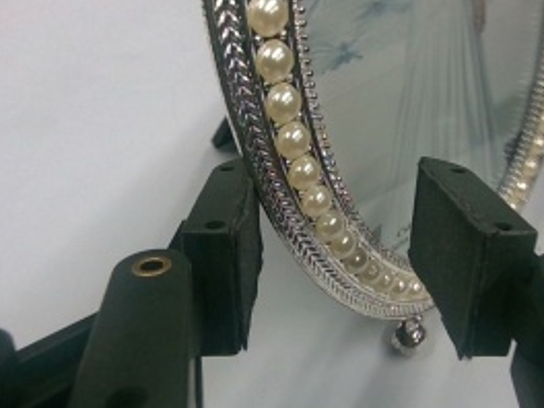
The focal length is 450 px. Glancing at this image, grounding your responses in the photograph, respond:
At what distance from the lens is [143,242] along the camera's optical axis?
0.581ft

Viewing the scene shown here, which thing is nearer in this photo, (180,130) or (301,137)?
(301,137)

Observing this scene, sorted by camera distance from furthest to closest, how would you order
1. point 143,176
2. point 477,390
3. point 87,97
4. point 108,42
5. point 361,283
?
1. point 108,42
2. point 87,97
3. point 143,176
4. point 477,390
5. point 361,283

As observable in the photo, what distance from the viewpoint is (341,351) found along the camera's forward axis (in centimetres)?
14.7

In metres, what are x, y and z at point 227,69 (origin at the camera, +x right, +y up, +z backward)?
(-0.008, 0.024, -0.080)

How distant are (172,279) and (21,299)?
0.387ft

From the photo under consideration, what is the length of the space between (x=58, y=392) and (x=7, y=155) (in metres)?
0.177

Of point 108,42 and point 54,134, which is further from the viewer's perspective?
point 108,42

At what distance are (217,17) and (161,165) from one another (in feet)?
0.434

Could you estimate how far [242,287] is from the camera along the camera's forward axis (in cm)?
8.1

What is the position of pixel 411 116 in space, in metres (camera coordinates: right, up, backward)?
(0.036, 0.022, -0.113)

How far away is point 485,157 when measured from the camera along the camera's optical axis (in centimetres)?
14.2

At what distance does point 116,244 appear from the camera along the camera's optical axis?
177 millimetres

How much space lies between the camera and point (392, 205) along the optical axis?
0.115m

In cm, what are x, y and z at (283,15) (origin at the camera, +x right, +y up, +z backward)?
(0.2, 3.3, -7.8)

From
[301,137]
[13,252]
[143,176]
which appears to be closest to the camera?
[301,137]

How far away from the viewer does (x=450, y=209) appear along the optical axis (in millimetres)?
82

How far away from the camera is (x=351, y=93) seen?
0.099 meters

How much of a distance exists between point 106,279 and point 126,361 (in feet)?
0.390

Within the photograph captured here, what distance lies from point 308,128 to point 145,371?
52 mm

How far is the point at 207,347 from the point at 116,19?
260 millimetres

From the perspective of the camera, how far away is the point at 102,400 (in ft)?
0.166

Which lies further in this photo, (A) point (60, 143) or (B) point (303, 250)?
(A) point (60, 143)
